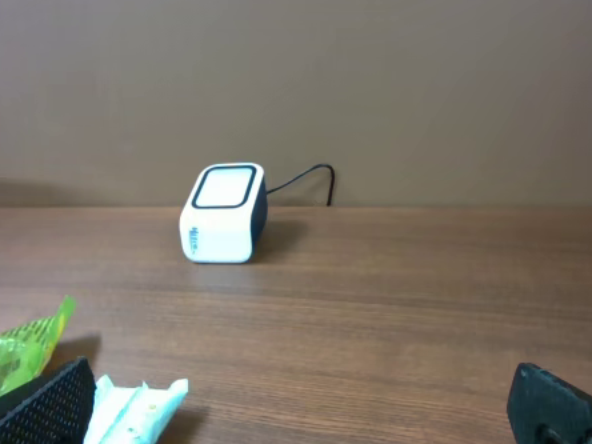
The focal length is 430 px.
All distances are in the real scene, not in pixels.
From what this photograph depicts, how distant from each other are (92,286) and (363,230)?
33.6cm

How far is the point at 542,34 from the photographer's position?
1.604 feet

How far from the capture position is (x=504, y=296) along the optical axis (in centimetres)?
40.9

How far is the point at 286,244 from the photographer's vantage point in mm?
549

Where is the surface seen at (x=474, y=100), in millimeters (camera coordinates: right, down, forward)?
(223, -152, 538)

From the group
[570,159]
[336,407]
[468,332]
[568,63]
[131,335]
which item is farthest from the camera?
[570,159]

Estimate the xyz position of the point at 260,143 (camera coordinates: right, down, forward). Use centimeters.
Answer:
(-5.1, -11.4, 63.2)

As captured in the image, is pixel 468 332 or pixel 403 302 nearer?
pixel 468 332

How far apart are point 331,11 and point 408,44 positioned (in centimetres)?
10.3

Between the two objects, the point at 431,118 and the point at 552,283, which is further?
the point at 431,118

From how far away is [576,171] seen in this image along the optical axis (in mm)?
547

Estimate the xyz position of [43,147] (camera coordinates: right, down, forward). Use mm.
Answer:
(-421, -125, 723)

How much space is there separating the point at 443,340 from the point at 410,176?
0.952 ft

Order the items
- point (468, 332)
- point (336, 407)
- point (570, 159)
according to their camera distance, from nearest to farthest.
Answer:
1. point (336, 407)
2. point (468, 332)
3. point (570, 159)

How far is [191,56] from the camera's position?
59.7 centimetres

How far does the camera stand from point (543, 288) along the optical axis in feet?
1.355

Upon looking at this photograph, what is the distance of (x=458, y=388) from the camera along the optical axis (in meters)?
0.317

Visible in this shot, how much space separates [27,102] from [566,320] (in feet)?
2.578

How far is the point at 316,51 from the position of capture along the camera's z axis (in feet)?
1.823

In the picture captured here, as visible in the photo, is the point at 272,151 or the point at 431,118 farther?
the point at 272,151

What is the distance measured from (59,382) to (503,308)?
393 mm

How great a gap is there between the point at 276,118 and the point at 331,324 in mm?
325

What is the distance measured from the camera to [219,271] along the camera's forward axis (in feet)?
1.664
